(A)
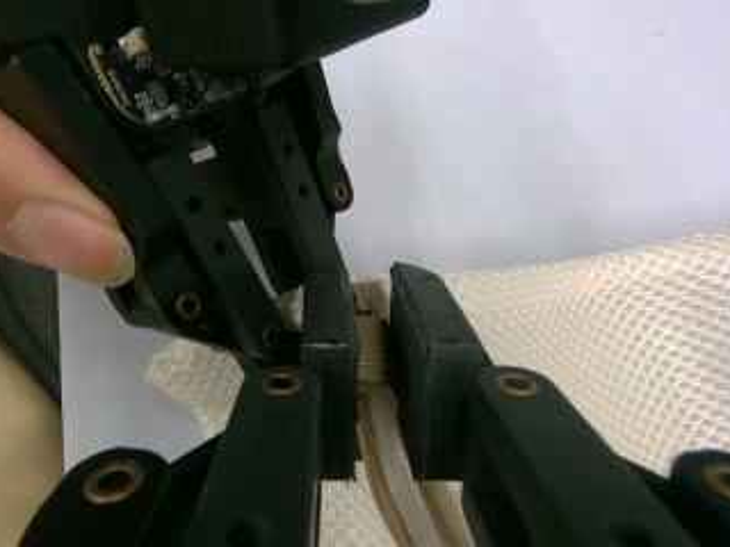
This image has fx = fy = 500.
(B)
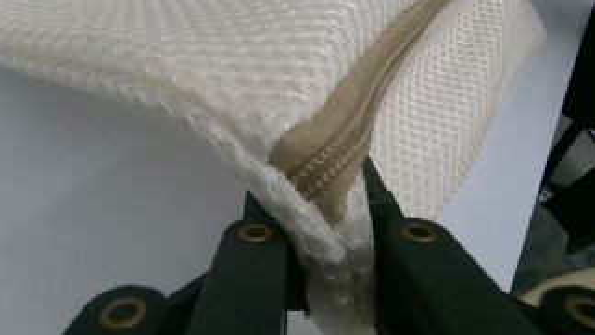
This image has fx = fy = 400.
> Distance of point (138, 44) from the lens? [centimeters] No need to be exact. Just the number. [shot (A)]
8
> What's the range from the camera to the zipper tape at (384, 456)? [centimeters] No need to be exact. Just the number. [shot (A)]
12
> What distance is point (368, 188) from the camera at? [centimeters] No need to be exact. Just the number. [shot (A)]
19
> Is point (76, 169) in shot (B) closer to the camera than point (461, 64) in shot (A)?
yes
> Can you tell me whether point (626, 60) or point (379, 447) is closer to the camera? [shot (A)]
point (379, 447)
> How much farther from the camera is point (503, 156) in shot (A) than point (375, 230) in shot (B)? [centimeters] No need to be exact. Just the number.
12
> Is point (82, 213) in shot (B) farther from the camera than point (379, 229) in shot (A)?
no
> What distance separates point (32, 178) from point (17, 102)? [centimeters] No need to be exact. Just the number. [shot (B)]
3
